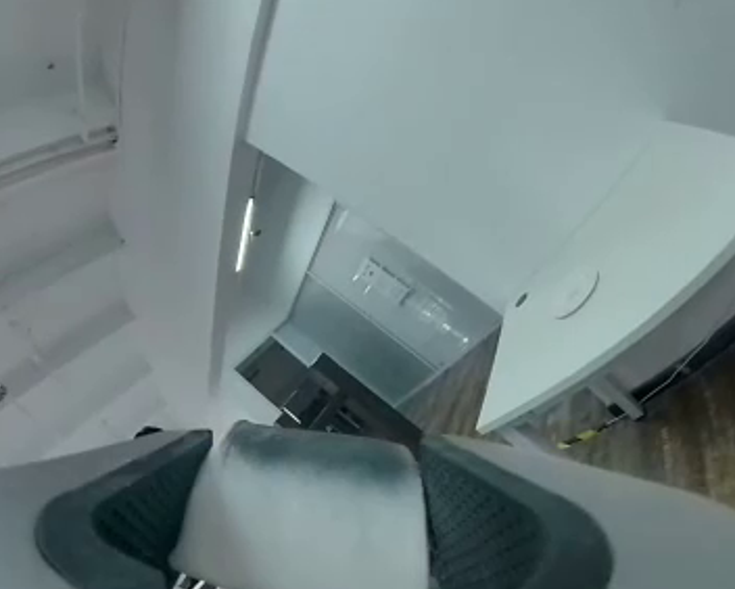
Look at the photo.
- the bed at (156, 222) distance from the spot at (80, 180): bed not visible
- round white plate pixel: (573, 291)
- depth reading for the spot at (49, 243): 6.0 ft
